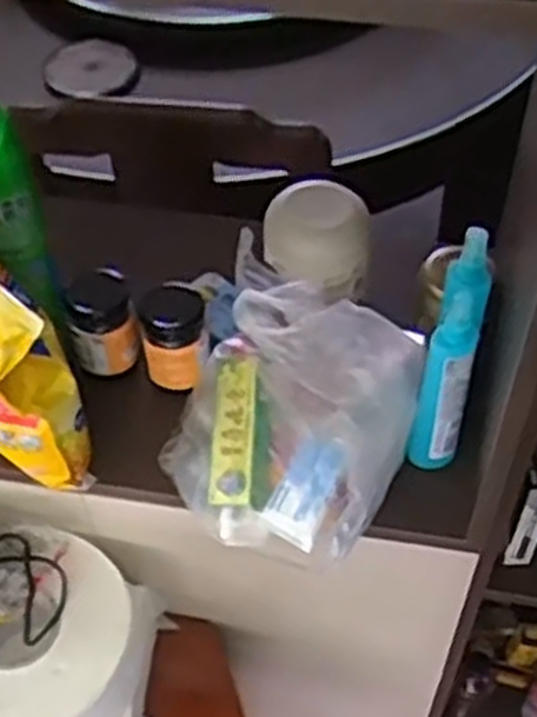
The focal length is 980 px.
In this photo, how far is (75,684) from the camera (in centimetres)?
88.9

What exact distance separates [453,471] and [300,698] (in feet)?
1.56

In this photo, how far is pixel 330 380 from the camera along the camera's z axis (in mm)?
842

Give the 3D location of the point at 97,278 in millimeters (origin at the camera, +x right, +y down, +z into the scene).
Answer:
(-166, -74, 971)

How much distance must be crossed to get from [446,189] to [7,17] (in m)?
0.73

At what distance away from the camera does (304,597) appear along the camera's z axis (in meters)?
1.02

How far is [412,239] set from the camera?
5.615 ft

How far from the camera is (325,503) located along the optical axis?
0.85 m

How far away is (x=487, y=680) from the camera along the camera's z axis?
116.7cm

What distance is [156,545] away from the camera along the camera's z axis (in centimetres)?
98.4

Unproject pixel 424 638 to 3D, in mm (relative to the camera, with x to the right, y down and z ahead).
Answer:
(171, 307, 1044)

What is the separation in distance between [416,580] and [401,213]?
2.843 feet

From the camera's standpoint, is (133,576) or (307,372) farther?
(133,576)

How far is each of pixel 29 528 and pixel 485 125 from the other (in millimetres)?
899

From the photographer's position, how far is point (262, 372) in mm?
892

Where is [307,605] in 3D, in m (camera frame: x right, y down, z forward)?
(0.042, 0.268, 1.037)

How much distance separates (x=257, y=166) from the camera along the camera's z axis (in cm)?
122.9

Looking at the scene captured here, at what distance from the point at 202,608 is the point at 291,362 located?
0.37 metres

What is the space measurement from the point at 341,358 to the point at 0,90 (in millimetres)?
1029
